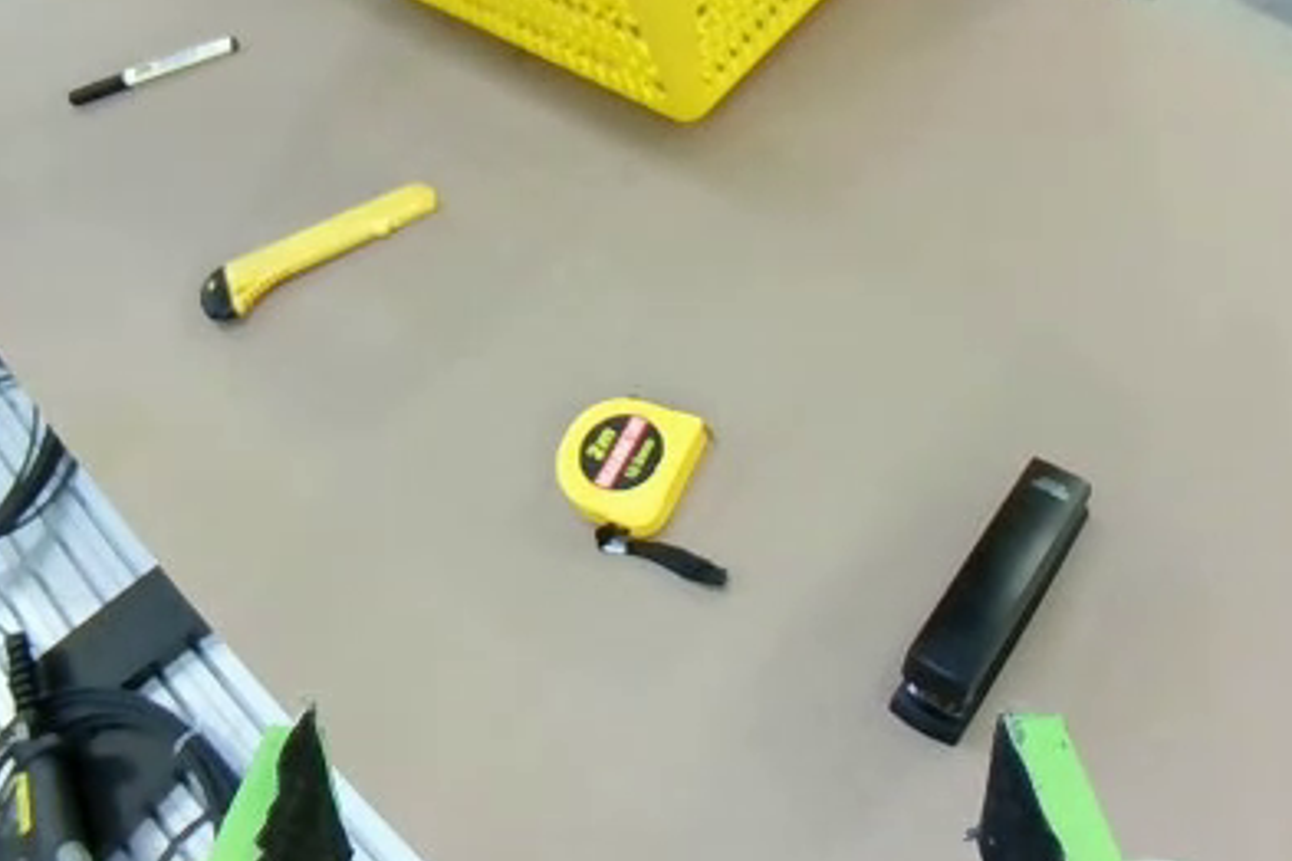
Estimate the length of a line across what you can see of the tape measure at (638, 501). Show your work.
True size ≈ 7.4 cm
Endpoints: (626, 398), (645, 558)
Apparent size = √((645 - 626)² + (558 - 398)²) = 161 px
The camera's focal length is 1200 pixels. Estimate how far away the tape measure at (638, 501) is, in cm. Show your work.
Distance from the camera = focal length · true size / apparent size = 1200 · 7.4 / 161 = 55.2 cm
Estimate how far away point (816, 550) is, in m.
0.511
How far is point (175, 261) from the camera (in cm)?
68.3
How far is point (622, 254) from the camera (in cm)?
61.5
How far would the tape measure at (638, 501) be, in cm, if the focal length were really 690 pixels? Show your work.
Distance from the camera = focal length · true size / apparent size = 690 · 7.4 / 161 = 31.7 cm
